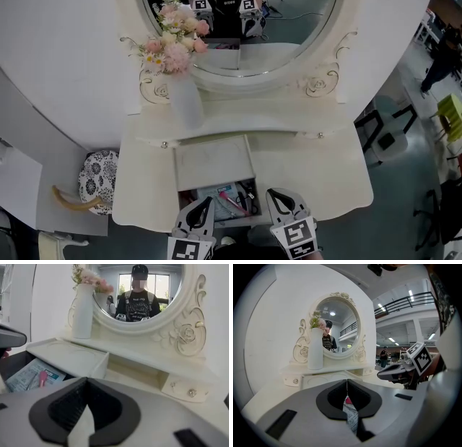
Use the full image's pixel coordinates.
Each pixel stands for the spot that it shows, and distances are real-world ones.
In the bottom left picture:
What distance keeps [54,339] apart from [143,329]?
1.189 ft

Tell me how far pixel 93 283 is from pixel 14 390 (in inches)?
17.08

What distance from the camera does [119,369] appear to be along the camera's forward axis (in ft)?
1.254

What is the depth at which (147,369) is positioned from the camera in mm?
384

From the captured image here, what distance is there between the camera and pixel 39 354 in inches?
8.06

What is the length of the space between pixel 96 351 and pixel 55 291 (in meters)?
0.579

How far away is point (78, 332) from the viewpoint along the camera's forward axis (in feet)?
1.164

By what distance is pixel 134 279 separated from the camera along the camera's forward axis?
32.5cm

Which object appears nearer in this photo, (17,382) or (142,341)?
(17,382)

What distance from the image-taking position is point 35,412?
4.2cm

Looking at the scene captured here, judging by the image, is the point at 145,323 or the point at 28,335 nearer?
the point at 145,323

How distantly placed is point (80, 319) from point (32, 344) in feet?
0.696

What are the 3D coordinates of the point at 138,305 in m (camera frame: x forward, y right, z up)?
(0.354, 0.112, 0.203)

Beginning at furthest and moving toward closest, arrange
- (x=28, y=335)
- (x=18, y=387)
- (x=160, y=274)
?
(x=28, y=335) → (x=160, y=274) → (x=18, y=387)

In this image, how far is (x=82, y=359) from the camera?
9.59 inches

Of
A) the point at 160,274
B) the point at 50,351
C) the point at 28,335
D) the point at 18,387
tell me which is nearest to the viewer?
the point at 18,387

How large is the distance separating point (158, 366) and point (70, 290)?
0.577 metres

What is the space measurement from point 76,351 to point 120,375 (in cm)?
18.2

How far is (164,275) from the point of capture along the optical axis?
0.281m

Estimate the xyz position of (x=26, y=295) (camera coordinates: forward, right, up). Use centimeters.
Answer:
(52.7, -90.2, 60.1)

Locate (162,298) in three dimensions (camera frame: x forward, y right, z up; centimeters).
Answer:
(31.8, 20.4, 21.5)

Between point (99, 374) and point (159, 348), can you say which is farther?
point (159, 348)

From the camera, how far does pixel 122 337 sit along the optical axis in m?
0.399
